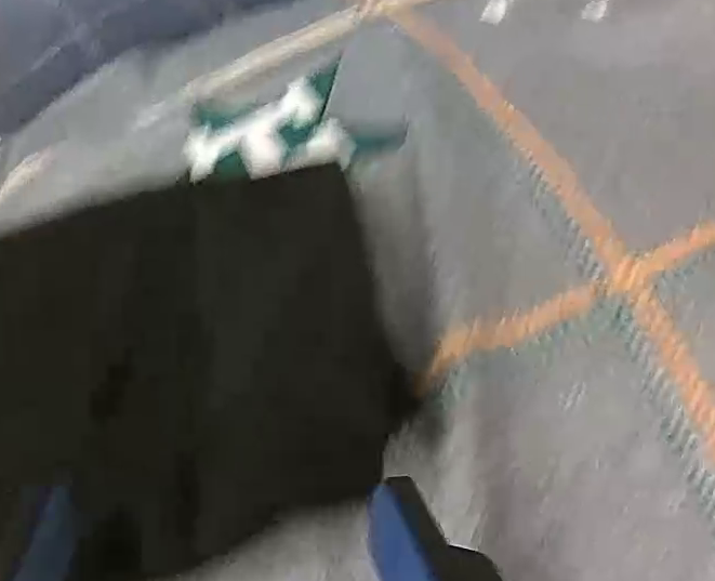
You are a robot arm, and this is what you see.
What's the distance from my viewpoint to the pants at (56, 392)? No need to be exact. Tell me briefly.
I'd estimate 21 cm.

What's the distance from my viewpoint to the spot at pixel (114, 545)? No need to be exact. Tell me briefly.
I'd estimate 18 cm.

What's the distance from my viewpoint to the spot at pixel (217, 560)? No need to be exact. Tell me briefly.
I'd estimate 18 cm.

